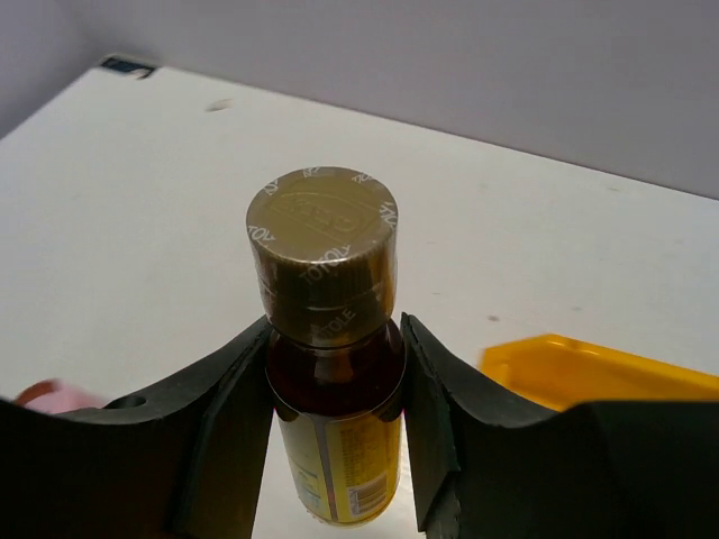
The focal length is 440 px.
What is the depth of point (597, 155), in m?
0.461
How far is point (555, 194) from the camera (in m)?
0.463
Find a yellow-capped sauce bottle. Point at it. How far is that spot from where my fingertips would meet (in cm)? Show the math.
Where the fingertips would meet: pixel (341, 325), depth ≈ 14.9 cm
Yellow-capped sauce bottle: pixel (322, 221), depth ≈ 9.5 cm
Forward = object depth - fingertip depth = 9.5 - 14.9 = -5.4 cm
Right of the fingertips ≈ -0.2 cm
Down from the fingertips ≈ -2.8 cm
Straight-line distance = √(forward² + right² + down²) = √((-5.4)² + (-0.2)² + (-2.8)²) = 6.1 cm
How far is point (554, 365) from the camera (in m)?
0.312
